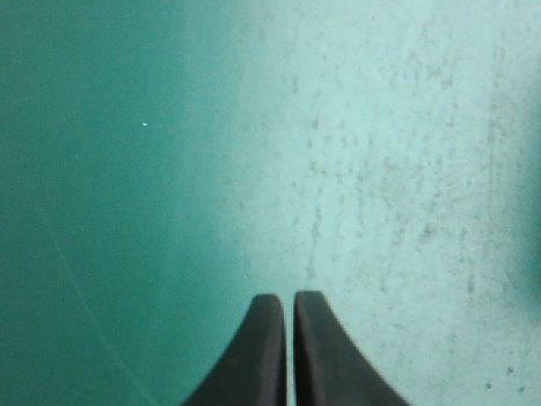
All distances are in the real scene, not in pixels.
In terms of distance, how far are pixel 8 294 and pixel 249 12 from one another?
0.17 metres

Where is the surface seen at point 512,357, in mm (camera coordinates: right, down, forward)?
(120, 77, 286)

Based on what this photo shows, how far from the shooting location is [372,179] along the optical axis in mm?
277

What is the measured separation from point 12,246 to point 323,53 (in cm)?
16.8

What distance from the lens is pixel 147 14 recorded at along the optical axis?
0.875 ft

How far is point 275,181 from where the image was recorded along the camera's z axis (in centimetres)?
27.0

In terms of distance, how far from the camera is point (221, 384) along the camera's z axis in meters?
0.08

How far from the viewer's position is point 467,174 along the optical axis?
0.28 metres

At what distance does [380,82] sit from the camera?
0.906 feet

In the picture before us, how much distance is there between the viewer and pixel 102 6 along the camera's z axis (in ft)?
0.87

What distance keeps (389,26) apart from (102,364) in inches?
8.19

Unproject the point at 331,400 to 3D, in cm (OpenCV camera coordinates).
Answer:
(0.8, 2.7, 7.8)

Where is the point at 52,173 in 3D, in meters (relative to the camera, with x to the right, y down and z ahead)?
(-0.098, -0.014, 0.263)

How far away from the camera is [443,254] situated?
0.935ft

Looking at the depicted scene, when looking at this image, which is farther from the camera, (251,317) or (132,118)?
(132,118)

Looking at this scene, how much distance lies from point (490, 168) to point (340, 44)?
0.322 feet

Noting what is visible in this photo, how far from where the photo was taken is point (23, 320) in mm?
261

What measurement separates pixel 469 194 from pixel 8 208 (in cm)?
21.8

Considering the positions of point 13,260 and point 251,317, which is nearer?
point 251,317

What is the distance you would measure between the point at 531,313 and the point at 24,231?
24.5cm

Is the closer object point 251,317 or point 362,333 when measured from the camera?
point 251,317
